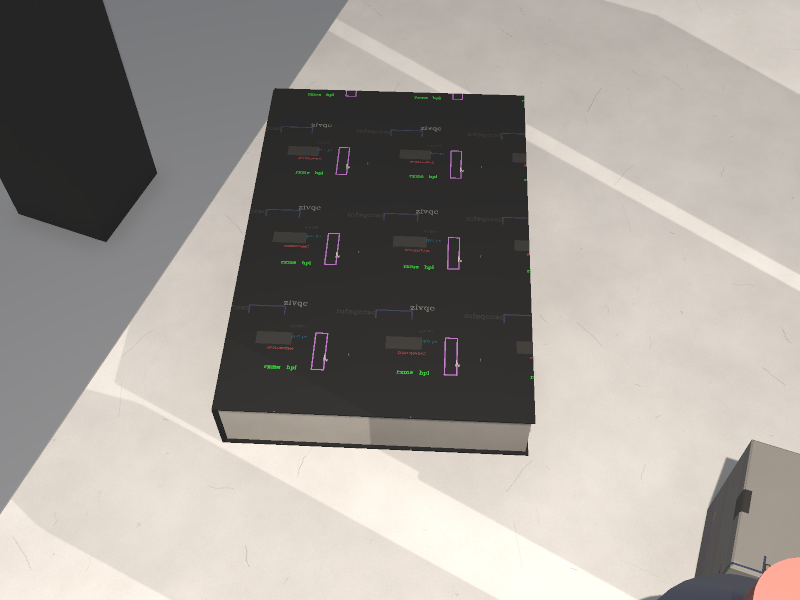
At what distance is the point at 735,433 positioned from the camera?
49.7 centimetres

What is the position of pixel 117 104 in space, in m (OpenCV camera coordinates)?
(-0.443, -0.307, 1.477)

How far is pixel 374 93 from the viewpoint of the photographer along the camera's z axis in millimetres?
601

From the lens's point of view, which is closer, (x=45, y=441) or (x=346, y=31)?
(x=346, y=31)

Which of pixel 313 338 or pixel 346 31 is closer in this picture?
pixel 313 338

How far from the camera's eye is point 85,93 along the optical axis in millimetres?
1390

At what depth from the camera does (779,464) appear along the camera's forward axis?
40.2 cm

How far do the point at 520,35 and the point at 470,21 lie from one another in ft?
0.129

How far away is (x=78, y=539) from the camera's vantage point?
46.6cm

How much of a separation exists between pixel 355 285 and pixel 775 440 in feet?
0.776

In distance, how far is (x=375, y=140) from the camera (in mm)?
576

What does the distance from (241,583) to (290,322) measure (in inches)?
5.26

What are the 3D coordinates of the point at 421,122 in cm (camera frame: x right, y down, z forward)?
(1.3, -11.0, 58.5)

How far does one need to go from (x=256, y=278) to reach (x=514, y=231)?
0.147 metres

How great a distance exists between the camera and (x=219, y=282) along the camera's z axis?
55.8 centimetres

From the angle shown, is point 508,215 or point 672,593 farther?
point 508,215

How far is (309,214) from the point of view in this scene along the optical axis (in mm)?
542

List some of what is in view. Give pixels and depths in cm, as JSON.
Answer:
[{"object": "book", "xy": [384, 277], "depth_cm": 51.5}]
